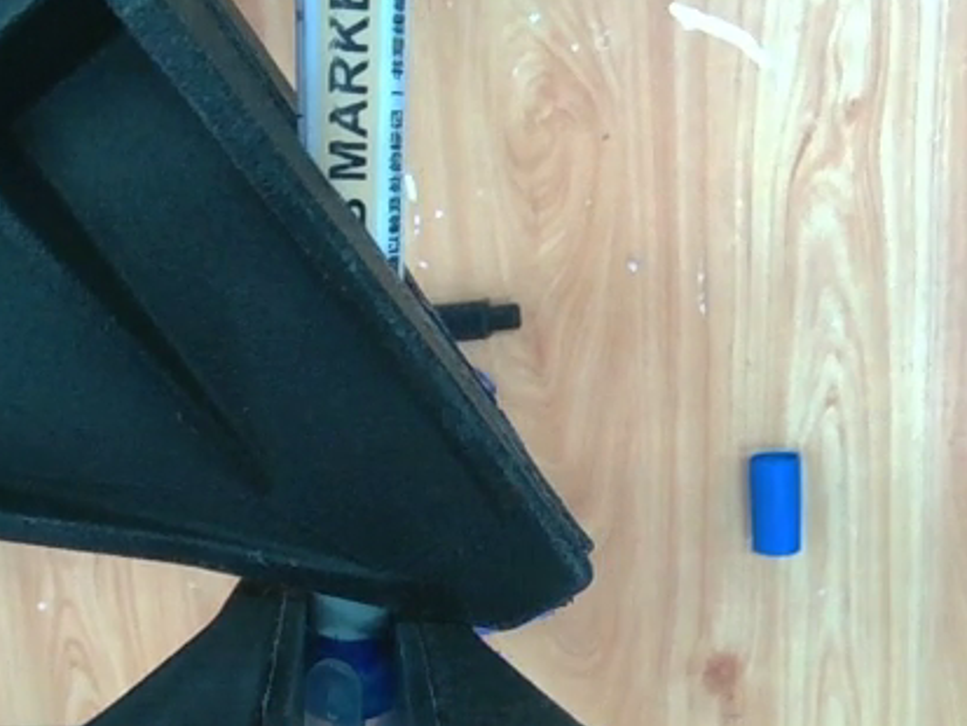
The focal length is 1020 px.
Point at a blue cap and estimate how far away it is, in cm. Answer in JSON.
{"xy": [776, 464], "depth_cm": 31.4}
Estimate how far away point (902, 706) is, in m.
0.329
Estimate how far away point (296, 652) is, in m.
0.103
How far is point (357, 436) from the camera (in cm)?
10.6
